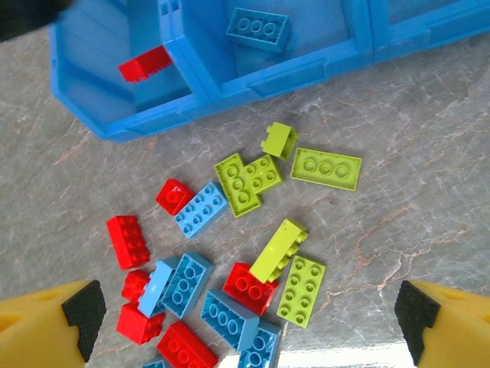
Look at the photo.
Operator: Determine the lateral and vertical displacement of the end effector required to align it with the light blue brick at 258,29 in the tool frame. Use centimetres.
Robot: The gripper should go 1cm to the right and 8cm up.
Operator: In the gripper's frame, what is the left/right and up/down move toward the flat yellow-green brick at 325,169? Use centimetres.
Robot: Go 8cm to the right and 5cm down.
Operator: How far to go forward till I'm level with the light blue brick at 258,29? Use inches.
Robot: Something like 12in.
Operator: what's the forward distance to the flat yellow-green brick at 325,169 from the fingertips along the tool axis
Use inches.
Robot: About 8in along the axis.
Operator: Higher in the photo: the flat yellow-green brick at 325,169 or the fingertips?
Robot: In the photo, the flat yellow-green brick at 325,169 appears higher than the fingertips.
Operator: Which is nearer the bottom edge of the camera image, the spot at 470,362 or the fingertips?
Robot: The spot at 470,362 is closer to the bottom edge than the fingertips.
